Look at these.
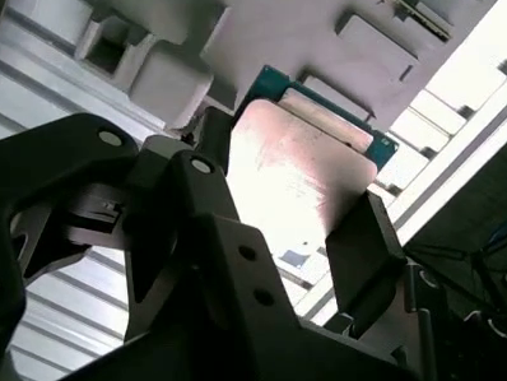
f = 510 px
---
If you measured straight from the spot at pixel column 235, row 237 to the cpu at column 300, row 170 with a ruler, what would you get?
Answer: Around 2.4 inches, point to point.
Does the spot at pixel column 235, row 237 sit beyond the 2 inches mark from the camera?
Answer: Yep
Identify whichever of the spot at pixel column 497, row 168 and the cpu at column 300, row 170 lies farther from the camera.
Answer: The spot at pixel column 497, row 168, by depth.
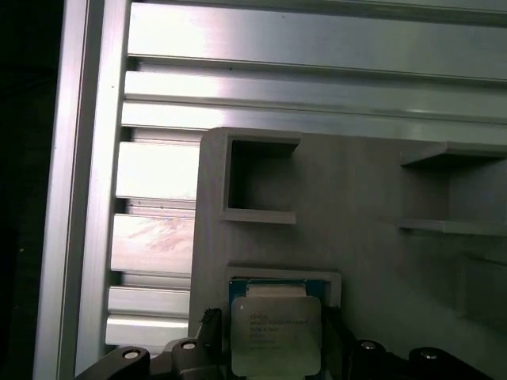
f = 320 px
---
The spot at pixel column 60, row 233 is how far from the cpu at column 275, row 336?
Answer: Roughly 5.0 inches in a straight line.
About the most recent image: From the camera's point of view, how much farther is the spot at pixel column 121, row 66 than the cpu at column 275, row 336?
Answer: The spot at pixel column 121, row 66 is 1.3 inches farther back.
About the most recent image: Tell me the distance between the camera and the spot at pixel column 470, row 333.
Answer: The depth is 6.5 inches.
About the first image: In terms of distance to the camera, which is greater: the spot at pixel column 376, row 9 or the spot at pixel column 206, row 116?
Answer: the spot at pixel column 376, row 9
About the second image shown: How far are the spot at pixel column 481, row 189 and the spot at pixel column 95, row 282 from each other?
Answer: That's roughly 7.8 inches.
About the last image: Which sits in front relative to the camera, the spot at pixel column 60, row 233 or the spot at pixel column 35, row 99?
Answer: Closer: the spot at pixel column 60, row 233
